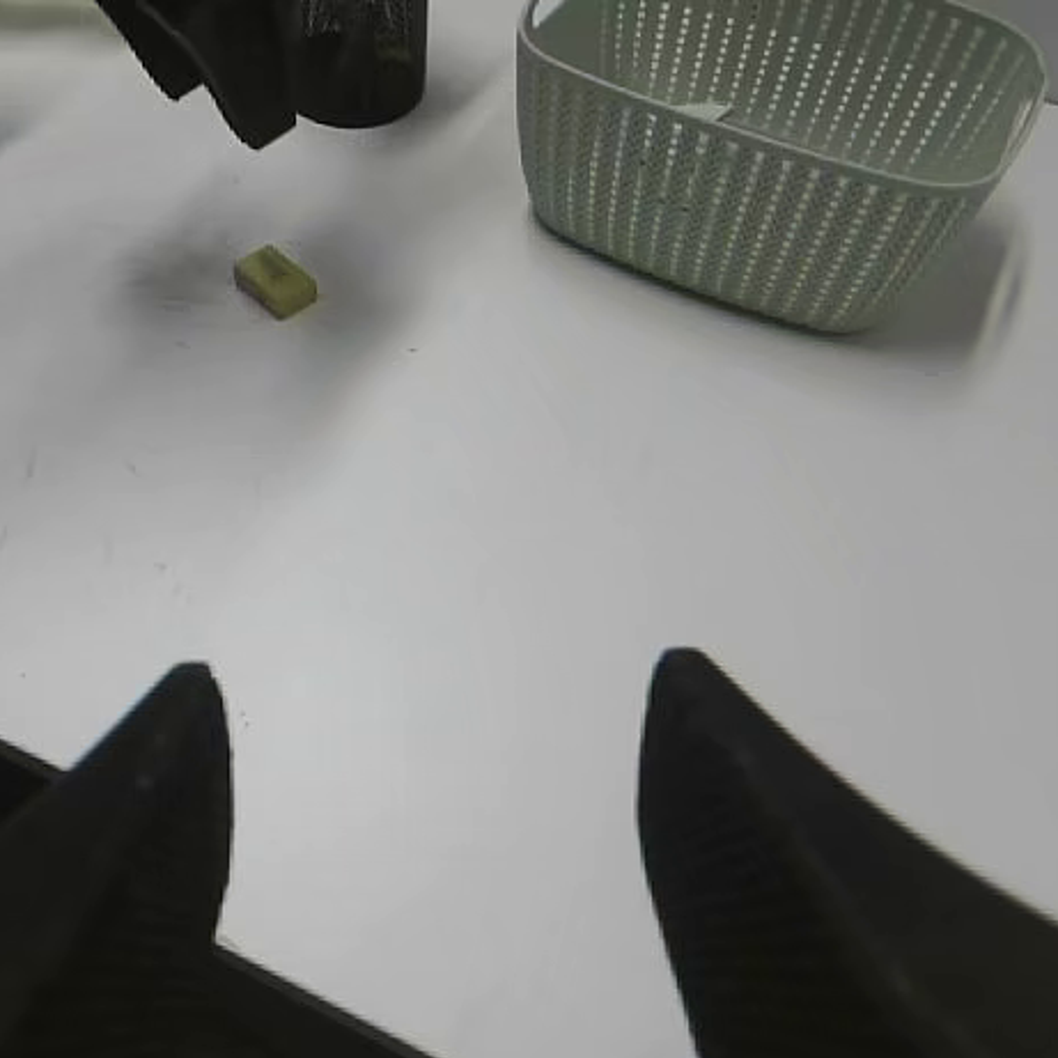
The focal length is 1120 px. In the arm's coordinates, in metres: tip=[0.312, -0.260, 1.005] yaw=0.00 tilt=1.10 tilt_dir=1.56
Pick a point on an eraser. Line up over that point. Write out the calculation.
Eraser: at (274, 278)
Going straight down, the gripper lands: below the image
Gap right in the image ≈ -0.063 m
Gap up in the image ≈ 0.323 m
Image right, in the arm's axes = (cos(yaw), sin(yaw)) = (cos(0.00), sin(0.00)) = (1.000, 0.000)
Image up, in the arm's axes = (-sin(yaw), cos(yaw)) = (0.000, 1.000)
Move = gap right × image right + gap up × image up = -0.063 × (1.000, 0.000) + 0.323 × (0.000, 1.000) = (-0.063, 0.323) m
Target = tip + move = (0.312, -0.260) + (-0.063, 0.323) = (0.249, 0.063) m
Distance to move = √((-0.063)² + 0.323²) = 0.329 m
Lined up already (within 0.02 m)? 0.329 ≥ 0.02, so no
